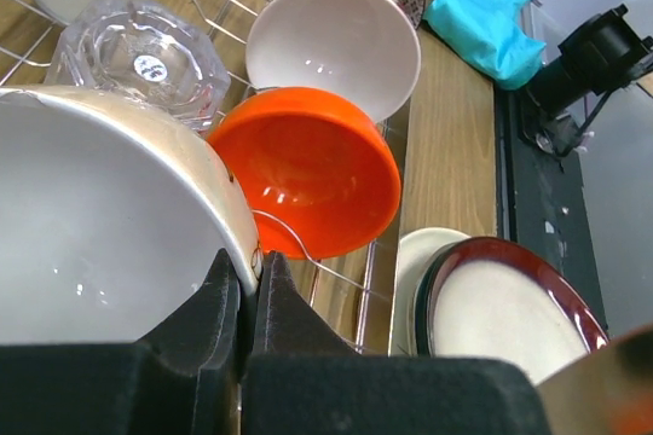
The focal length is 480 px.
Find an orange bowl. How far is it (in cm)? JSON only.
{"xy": [310, 157], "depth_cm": 26.2}
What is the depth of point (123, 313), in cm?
16.4
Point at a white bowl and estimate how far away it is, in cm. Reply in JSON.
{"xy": [336, 35], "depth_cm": 30.6}
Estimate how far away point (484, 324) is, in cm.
34.5
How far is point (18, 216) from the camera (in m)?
0.15
